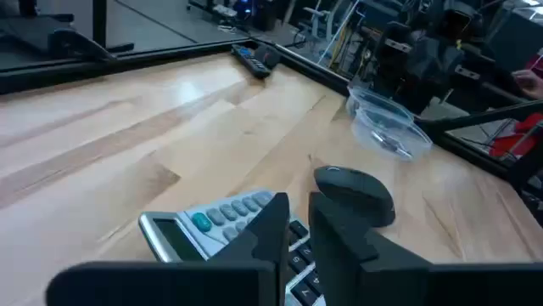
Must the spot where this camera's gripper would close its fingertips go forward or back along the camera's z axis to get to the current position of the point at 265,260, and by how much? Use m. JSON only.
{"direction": "back", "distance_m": 0.051}

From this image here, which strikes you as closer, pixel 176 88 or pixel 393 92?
pixel 176 88

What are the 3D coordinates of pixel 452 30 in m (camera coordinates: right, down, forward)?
(0.301, -0.211, 0.457)

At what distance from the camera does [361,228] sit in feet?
0.241

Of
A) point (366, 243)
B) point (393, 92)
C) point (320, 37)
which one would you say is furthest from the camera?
point (320, 37)

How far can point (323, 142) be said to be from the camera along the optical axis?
0.450 metres

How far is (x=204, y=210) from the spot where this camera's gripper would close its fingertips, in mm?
118

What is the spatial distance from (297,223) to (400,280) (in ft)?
0.738

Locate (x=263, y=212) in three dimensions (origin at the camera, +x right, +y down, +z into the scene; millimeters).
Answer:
(-3, 18, 86)

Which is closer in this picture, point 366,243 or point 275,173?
point 366,243

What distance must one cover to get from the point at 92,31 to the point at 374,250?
7.361 ft

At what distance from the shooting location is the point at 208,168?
30.2 cm

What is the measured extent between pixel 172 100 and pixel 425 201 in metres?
0.403

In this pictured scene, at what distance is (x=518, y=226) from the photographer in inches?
18.25

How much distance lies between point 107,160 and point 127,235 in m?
0.090

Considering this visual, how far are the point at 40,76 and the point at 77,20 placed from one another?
262.6 centimetres

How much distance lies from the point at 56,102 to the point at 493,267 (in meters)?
0.380

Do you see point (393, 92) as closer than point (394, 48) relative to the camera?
No

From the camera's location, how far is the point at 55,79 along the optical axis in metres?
0.321

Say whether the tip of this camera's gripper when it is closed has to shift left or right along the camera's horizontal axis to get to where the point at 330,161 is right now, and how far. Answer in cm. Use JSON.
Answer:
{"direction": "right", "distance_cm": 7.4}

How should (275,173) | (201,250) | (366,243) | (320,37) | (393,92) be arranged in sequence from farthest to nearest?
(320,37) > (393,92) > (275,173) > (201,250) > (366,243)

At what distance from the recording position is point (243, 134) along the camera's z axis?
381 millimetres

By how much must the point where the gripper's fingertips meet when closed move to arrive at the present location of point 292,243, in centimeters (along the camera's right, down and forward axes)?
(0.6, 5.6, 12.6)

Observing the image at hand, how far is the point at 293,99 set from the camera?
21.91 inches

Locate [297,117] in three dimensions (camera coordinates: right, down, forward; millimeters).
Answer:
(42, -68, 489)

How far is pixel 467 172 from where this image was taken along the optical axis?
58.0 centimetres

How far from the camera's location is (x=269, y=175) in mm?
331
